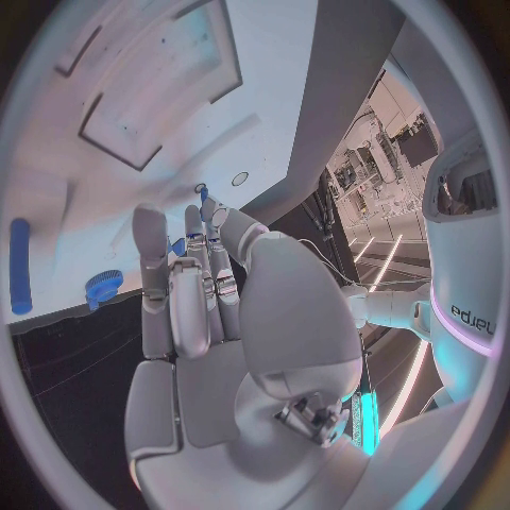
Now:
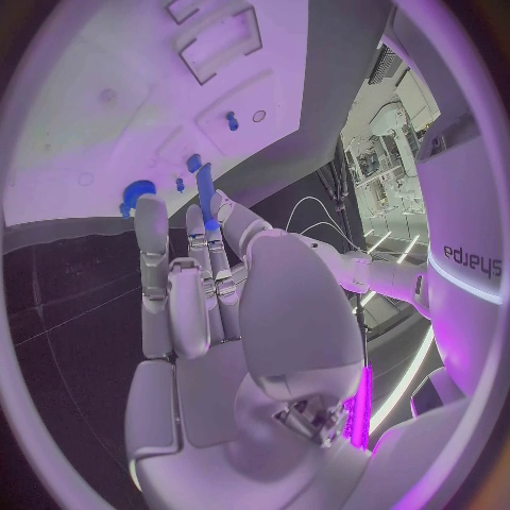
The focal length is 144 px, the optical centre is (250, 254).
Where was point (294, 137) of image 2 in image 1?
[280, 184]
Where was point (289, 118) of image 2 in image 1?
[276, 169]
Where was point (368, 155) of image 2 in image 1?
[344, 169]
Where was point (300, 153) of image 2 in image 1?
[285, 195]
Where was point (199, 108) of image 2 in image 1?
[154, 190]
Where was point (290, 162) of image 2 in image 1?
[275, 205]
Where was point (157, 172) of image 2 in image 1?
[120, 261]
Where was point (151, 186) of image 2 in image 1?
[117, 273]
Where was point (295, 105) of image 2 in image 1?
[284, 154]
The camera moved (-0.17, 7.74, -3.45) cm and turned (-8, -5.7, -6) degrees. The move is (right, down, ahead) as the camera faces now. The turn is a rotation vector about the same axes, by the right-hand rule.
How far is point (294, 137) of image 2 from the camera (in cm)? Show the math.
In image 1: (280, 184)
Lens distortion: too large to triangulate
Estimated depth ≈ 28.6 cm
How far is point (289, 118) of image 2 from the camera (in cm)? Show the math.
In image 1: (276, 169)
Lens distortion: too large to triangulate
Estimated depth ≈ 21.6 cm
